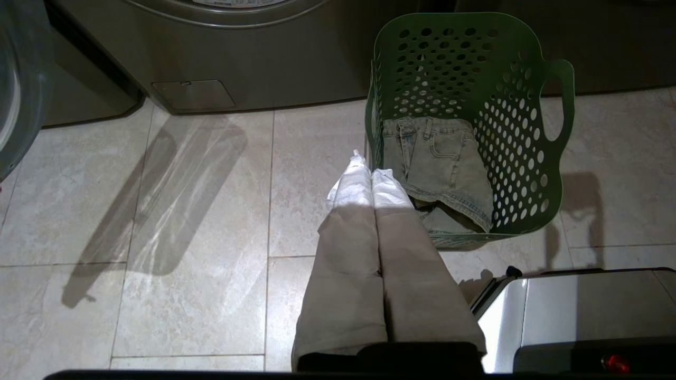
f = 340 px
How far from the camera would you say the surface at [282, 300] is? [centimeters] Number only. 70.6
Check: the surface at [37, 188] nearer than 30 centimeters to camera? Nope
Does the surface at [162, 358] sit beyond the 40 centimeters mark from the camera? Yep
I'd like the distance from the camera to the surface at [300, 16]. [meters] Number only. 0.589
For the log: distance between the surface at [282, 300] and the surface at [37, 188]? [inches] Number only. 26.2
